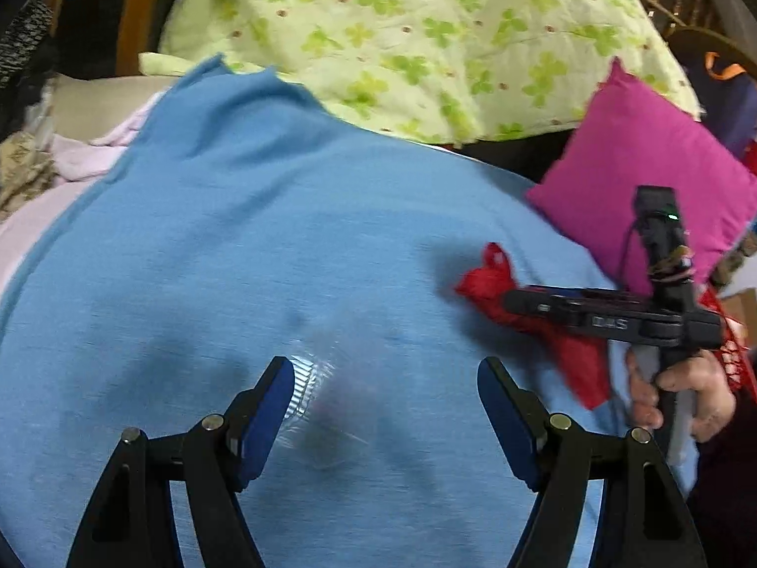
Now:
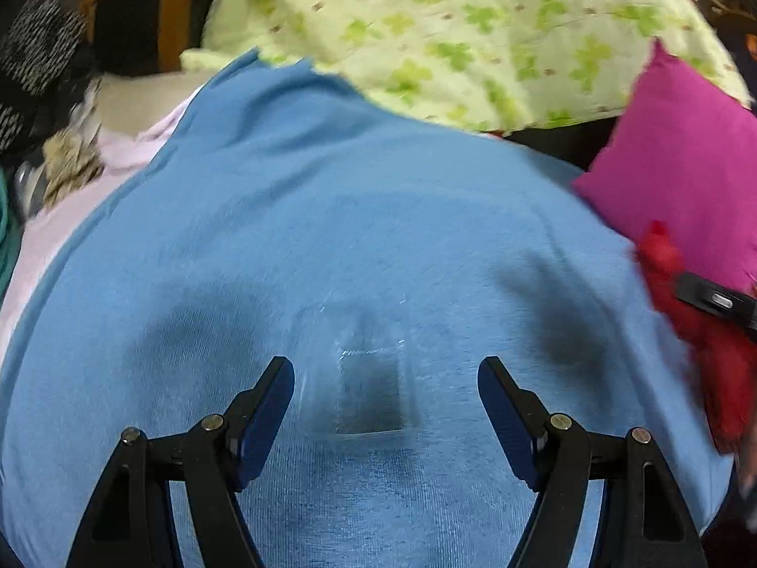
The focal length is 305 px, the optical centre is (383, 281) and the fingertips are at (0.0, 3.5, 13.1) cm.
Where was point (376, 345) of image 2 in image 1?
[355, 354]
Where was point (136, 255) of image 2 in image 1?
[103, 268]
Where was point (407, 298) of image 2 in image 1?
[382, 309]
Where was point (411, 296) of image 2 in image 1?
[387, 307]
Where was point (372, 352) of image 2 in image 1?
[351, 362]
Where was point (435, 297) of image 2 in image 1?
[409, 308]
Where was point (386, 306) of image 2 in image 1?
[363, 317]
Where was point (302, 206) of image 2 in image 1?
[273, 220]
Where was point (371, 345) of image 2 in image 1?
[350, 354]
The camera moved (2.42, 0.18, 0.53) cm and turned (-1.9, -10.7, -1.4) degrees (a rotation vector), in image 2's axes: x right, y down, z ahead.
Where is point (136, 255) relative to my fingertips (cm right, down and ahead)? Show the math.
Same point in image 1: (103, 268)
Lens distortion: too large to triangulate
Estimated depth ≈ 19.3 cm
Right of the camera ≈ -20.8 cm
Down from the camera ≈ -2.2 cm
From the fingertips = (right, down, depth) − fingertips = (-20.8, -2.2, 19.3) − (0.0, 3.5, 13.1) = (-20.8, -5.7, 6.2) cm
Would the fingertips close on that exact spot? no
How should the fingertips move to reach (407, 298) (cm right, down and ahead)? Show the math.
Same point in image 1: (382, 309)
Lens distortion: small
Corrected for the turn = (382, 309) rotated by (1.9, 10.7, 1.4) degrees = (439, 300)
Shift in x = 439 − 407 = 32 px
Pixels from centre = 439 − 383 = 56 px
Depth = (focal length × move right − pixels from centre × move ahead) ÷ shift = (305 × 2.42 − 56 × 0.53) ÷ 32 = (738.1 − 29.68) ÷ 32 = 708.42 ÷ 32 = 22.1 cm
Right of the camera = (x − centre x) × depth ÷ focal length = (407 − 383) × 22.1 ÷ 305 = 1.7 cm
Down from the camera = (y − centre y) × depth ÷ focal length = (298 − 281) × 22.1 ÷ 305 = 1.2 cm
From the fingertips = (right, down, depth) − fingertips = (1.7, 1.2, 22.1) − (0.0, 3.5, 13.1) = (1.7, -2.3, 9.0) cm
Would the fingertips close on that exact spot? no
